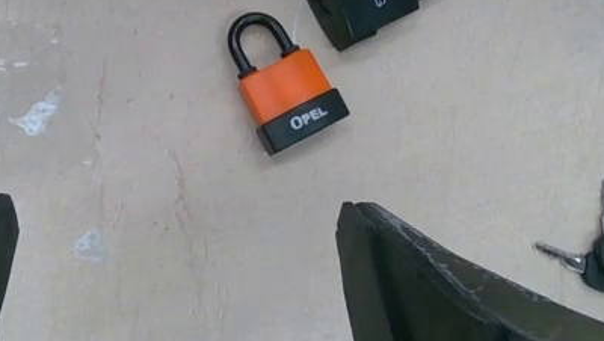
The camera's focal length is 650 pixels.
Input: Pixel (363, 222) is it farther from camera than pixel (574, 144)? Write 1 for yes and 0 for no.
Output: 0
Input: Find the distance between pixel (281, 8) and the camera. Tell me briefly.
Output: 35 cm.
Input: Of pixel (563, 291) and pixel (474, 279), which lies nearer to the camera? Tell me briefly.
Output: Pixel (474, 279).
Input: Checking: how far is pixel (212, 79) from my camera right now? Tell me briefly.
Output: Roughly 34 cm from the viewpoint.
